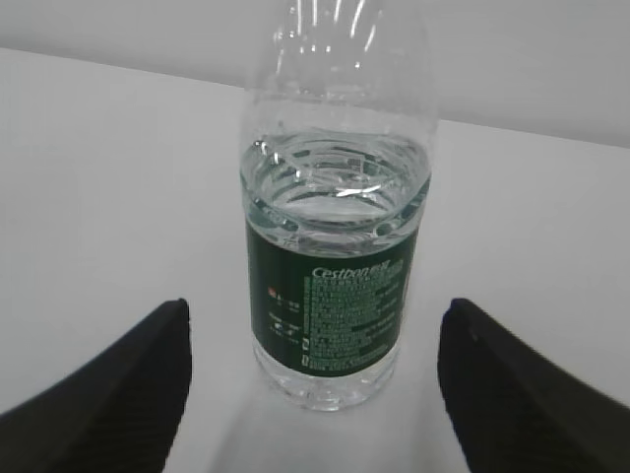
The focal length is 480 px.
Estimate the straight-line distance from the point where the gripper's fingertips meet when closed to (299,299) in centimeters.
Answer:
2.9

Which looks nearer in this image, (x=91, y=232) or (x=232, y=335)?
(x=232, y=335)

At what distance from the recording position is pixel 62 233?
270 millimetres

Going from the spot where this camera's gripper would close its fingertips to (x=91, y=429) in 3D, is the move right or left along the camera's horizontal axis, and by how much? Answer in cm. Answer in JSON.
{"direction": "left", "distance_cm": 3.1}

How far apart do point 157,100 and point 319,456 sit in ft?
1.121

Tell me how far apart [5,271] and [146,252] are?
0.067m

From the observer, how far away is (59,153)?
343 millimetres

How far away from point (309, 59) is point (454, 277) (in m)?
0.269

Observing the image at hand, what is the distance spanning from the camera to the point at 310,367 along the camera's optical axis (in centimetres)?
16.6

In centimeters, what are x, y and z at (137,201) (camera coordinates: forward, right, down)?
(29.7, -11.0, -1.1)

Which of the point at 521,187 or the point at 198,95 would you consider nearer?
the point at 521,187

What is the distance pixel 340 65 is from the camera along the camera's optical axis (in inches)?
17.05

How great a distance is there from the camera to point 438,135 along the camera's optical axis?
15.07 inches

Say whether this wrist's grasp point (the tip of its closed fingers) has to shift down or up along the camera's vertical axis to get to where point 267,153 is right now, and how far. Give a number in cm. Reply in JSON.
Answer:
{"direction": "up", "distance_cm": 4.4}

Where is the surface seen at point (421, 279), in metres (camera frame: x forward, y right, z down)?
(0.248, 0.054, 0.031)

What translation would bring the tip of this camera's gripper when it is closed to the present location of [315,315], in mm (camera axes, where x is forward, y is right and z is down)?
(31, 1, 5)

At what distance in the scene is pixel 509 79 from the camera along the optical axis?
0.395 m

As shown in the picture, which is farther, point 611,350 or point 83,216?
point 83,216

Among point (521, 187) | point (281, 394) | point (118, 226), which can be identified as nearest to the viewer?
point (281, 394)

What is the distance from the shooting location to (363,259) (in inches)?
5.54

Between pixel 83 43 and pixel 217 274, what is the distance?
389mm

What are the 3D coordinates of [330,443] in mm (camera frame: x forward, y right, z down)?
(176, 5, 81)

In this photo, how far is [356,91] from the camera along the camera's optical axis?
44.2cm

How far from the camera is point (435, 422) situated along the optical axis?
18.4cm

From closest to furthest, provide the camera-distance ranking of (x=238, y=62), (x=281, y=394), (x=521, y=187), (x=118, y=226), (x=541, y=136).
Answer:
(x=281, y=394) → (x=118, y=226) → (x=521, y=187) → (x=541, y=136) → (x=238, y=62)

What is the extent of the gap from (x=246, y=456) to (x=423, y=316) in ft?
0.330

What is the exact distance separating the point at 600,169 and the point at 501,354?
30.7cm
